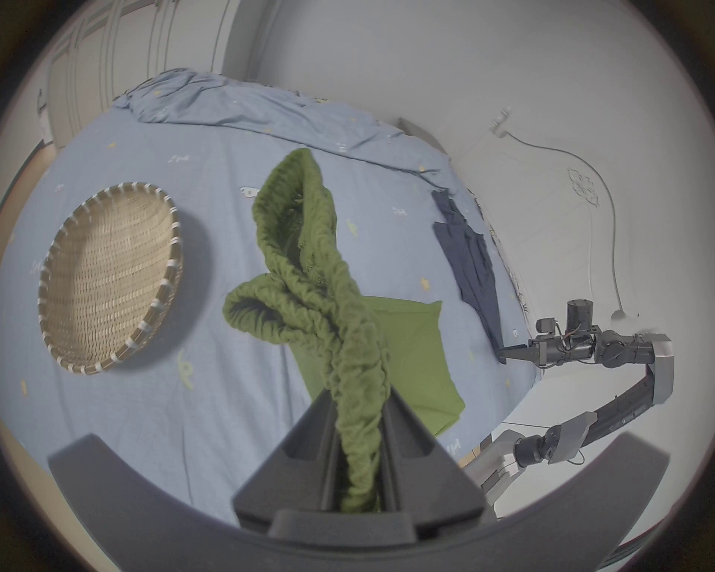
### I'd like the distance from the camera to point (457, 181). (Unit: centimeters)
The depth of point (457, 181) is 98.9 centimeters.

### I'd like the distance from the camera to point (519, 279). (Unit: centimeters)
The depth of point (519, 279) is 78.7 centimeters.

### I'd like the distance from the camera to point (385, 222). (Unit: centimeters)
The depth of point (385, 222) is 50.3 centimeters.

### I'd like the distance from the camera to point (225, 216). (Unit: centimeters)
The depth of point (225, 216) is 30.4 centimeters.

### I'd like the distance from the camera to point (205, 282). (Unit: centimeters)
The depth of point (205, 282) is 24.9 centimeters.

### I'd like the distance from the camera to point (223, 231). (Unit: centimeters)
The depth of point (223, 231) is 29.2 centimeters.

